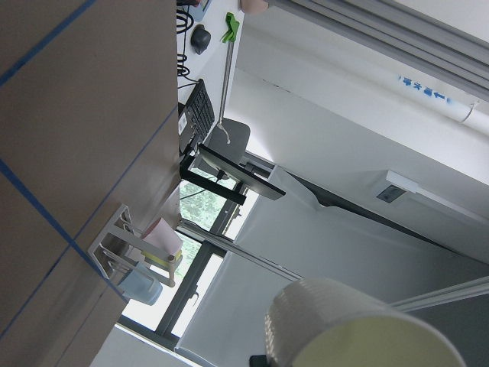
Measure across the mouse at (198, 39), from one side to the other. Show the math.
Physical span ≈ 6.2 cm
Opposite edges: (191, 45), (208, 31)
Span in pixels = √((208 − 191)² + (45 − 31)²) = 22 px
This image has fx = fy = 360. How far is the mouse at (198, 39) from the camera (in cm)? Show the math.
Distance = focal length × physical span / span in pixels = 360 × 6.2 / 22 = 101.5 cm
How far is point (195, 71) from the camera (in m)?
1.193
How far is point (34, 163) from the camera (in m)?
0.465
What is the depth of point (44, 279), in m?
0.640
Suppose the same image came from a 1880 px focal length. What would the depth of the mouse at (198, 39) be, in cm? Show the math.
Distance = focal length × physical span / span in pixels = 1880 × 6.2 / 22 = 529.8 cm
